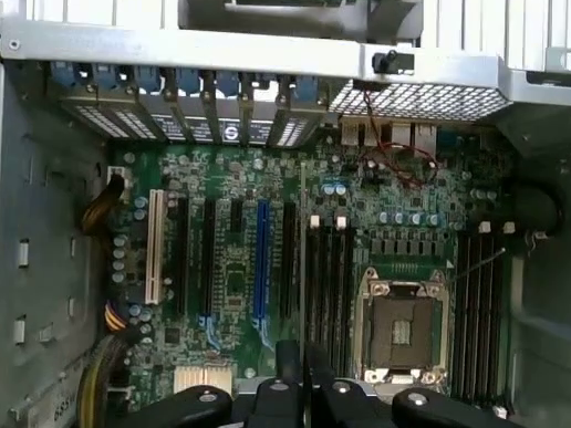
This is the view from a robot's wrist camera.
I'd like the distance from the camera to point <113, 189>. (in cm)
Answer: 27.4
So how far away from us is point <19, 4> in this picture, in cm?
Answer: 21.9
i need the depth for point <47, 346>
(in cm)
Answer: 24.0
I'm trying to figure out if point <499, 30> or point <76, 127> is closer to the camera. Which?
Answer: point <76, 127>
